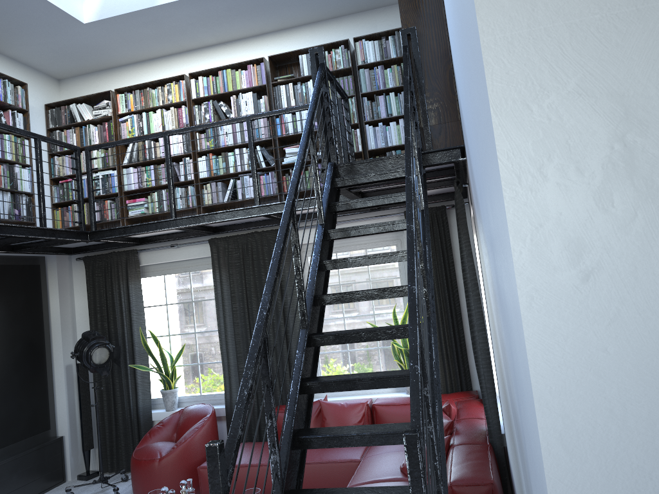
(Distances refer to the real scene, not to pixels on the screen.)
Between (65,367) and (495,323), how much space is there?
17.5ft

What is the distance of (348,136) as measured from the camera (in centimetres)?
486

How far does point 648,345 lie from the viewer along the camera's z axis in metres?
0.97

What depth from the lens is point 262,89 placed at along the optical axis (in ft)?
19.6

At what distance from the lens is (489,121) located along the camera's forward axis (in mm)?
1127

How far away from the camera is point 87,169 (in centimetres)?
553

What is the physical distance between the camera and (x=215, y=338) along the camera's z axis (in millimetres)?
6239

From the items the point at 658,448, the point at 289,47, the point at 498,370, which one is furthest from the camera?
the point at 289,47

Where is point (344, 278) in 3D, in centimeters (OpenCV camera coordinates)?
(16, 57, 595)

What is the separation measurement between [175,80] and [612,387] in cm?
594

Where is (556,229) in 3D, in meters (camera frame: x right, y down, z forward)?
(0.40, 0.01, 1.01)

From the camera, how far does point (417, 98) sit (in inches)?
147

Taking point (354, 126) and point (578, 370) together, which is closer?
point (578, 370)

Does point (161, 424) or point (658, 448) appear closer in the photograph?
point (658, 448)

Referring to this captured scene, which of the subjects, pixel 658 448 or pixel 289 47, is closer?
pixel 658 448

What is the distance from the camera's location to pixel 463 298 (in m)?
5.51

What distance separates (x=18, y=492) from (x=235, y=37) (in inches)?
199

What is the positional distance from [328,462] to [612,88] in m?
4.25

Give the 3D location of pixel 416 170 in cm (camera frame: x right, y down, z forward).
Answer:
(47, -29, 309)

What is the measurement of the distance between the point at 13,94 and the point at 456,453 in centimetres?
524

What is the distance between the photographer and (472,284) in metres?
3.90

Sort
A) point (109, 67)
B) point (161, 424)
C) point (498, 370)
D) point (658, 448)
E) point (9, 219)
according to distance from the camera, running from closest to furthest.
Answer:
point (658, 448)
point (498, 370)
point (9, 219)
point (161, 424)
point (109, 67)

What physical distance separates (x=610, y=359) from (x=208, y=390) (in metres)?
5.76
